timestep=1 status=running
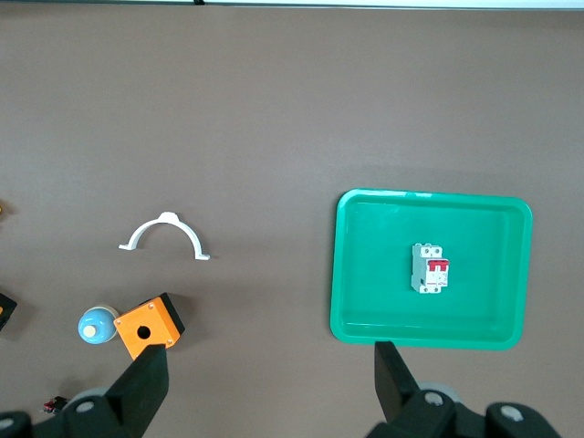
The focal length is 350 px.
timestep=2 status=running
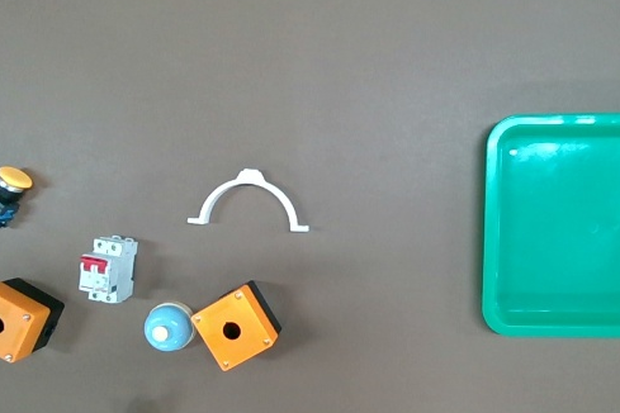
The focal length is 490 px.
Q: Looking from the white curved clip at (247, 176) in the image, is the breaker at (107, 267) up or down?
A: down
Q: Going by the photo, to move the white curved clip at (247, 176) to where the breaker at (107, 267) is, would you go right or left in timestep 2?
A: left
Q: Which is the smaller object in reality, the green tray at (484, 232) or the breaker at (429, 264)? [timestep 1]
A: the breaker
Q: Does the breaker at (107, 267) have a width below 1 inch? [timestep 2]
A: no
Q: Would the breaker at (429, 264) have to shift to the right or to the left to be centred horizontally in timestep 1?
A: left
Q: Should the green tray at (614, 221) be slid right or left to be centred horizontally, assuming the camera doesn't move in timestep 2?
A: left
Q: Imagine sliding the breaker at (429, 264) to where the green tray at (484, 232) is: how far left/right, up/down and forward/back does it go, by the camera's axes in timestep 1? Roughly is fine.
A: right 5 inches / up 2 inches / forward 3 inches
